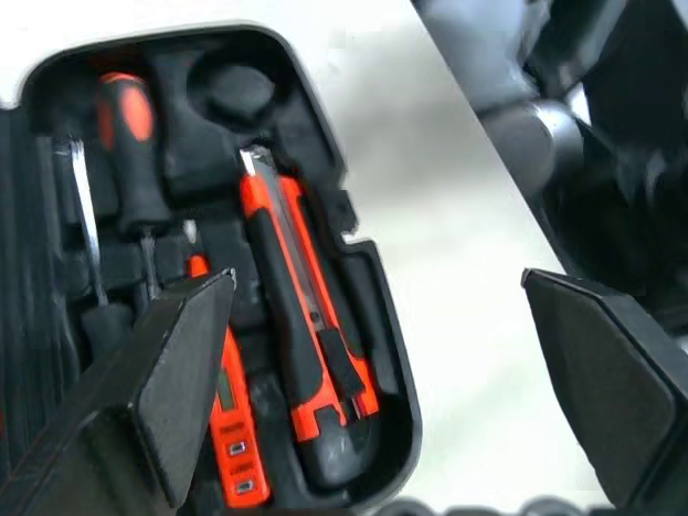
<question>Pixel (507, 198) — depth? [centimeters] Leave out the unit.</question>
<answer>24.5</answer>
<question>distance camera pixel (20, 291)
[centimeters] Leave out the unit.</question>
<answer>17.6</answer>
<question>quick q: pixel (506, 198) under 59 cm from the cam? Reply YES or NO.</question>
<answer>YES.</answer>
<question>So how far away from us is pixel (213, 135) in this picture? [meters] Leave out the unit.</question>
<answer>0.218</answer>
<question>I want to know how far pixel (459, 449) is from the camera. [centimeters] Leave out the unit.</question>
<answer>19.7</answer>
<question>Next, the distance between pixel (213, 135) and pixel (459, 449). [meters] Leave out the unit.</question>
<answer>0.190</answer>
